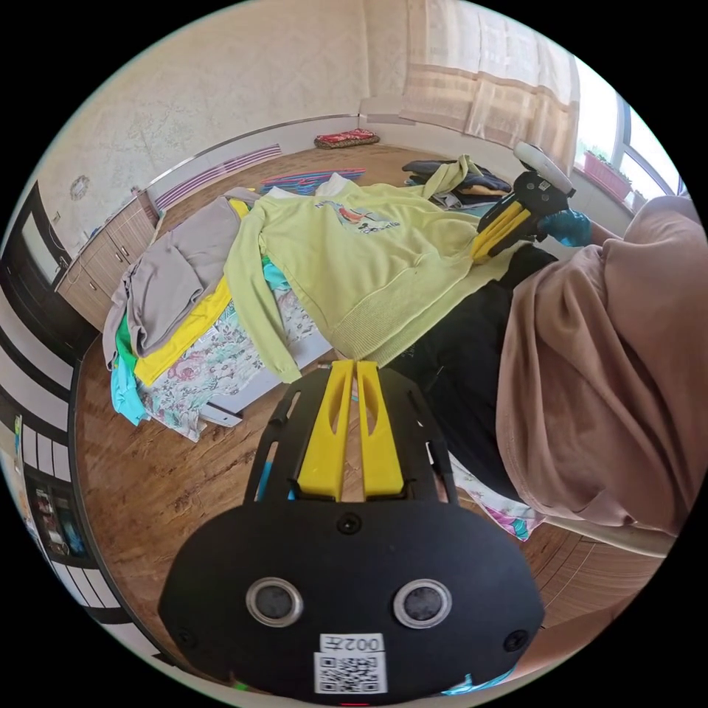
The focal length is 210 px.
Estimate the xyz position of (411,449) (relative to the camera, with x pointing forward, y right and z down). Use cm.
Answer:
(7.1, 1.9, 3.3)

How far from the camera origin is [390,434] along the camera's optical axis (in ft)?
0.251

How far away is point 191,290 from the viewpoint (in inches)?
12.83

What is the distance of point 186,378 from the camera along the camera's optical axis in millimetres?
395

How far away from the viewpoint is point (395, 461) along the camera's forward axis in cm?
6.7

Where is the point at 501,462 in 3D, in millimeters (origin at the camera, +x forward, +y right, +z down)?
(167, 147, 105)

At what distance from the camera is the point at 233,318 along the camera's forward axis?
0.395m

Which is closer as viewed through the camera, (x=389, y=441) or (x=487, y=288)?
(x=389, y=441)

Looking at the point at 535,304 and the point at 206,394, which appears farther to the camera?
the point at 206,394

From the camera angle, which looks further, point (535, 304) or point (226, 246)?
point (226, 246)

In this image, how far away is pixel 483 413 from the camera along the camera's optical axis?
0.567 ft

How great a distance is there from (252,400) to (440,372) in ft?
2.449

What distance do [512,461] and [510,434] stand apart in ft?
0.091

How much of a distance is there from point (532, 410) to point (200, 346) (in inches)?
21.75

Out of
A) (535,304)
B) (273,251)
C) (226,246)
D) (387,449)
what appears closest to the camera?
(387,449)

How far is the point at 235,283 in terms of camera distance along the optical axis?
339 millimetres

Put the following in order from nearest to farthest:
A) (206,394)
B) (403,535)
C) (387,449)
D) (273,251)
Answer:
(403,535), (387,449), (273,251), (206,394)

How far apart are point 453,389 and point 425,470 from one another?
0.148 meters

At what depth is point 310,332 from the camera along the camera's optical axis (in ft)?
2.046

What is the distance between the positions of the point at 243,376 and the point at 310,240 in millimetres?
403

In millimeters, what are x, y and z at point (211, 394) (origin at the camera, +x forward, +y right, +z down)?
(519, -432, 103)

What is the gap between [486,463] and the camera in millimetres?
180

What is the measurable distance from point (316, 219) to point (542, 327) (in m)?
0.448
